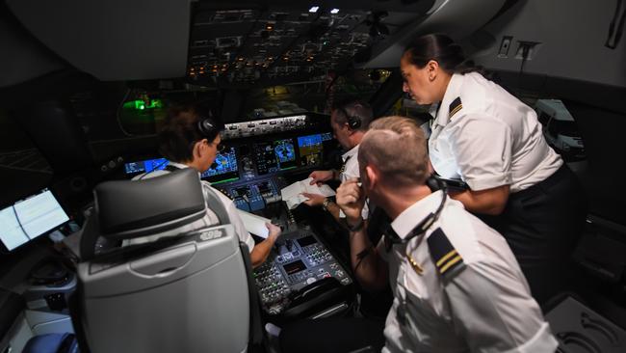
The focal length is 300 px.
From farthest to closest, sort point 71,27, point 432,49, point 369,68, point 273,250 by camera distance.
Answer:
1. point 369,68
2. point 273,250
3. point 432,49
4. point 71,27

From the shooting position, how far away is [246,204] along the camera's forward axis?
2307 millimetres

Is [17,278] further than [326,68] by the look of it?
No

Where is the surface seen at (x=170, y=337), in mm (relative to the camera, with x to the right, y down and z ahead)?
(-501, 566, 1075)

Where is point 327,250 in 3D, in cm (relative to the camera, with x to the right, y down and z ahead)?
(11, 52, 216)

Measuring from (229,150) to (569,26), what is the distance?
2303mm

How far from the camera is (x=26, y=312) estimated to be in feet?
5.32

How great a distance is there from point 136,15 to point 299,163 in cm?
155

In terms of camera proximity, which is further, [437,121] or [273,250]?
[273,250]

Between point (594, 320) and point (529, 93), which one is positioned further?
point (529, 93)

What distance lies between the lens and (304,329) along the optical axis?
150cm

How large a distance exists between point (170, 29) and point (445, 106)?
139 cm

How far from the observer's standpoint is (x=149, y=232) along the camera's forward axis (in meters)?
0.89

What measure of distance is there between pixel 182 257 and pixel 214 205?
0.89 ft

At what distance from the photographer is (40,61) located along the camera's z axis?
136 cm

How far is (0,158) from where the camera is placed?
5859 millimetres

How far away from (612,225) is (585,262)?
0.32m

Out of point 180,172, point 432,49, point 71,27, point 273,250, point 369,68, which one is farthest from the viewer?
point 369,68

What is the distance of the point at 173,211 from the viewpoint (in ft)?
2.99

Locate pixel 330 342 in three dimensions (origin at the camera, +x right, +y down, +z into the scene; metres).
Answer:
(0.08, 0.76, 1.40)

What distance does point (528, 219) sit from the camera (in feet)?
5.41

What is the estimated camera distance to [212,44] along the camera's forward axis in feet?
5.97

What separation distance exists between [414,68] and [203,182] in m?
1.23
